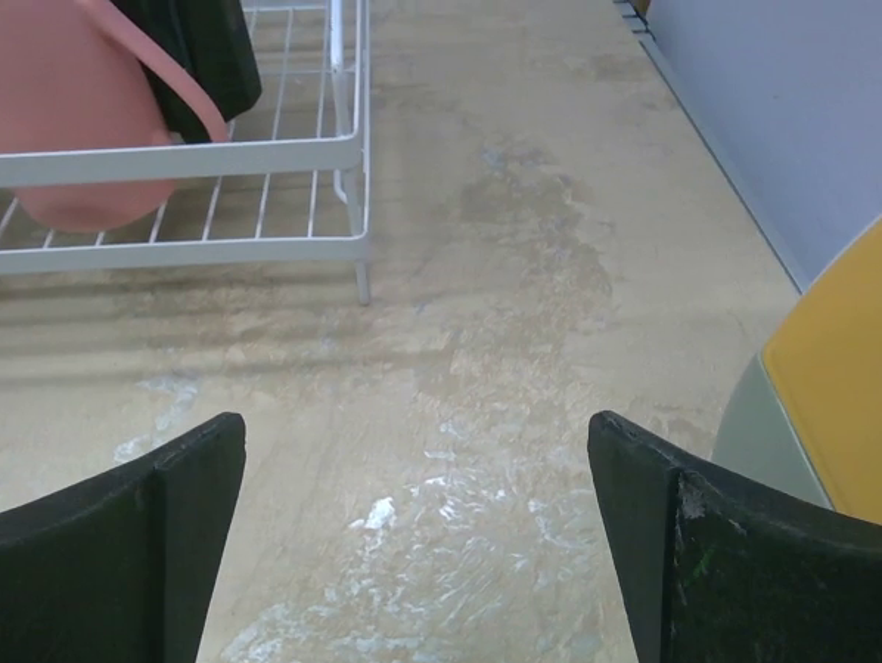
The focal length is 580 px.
> If the centre marker had to be moved to sit on the black cup at pixel (x=204, y=50), should the marker go left or right?
Left.
> A box must be placed so both the pink cup at pixel (x=49, y=89) and the black cup at pixel (x=204, y=50) are to its left in the image. Which one should it sit just beside, the pink cup at pixel (x=49, y=89) or the black cup at pixel (x=204, y=50)?
The black cup.
> Suppose a hand presses on the camera-view left side of the pink cup at pixel (x=49, y=89) and shoves it sideways; will the pink cup at pixel (x=49, y=89) go away from the gripper or toward the gripper?
Toward the gripper.
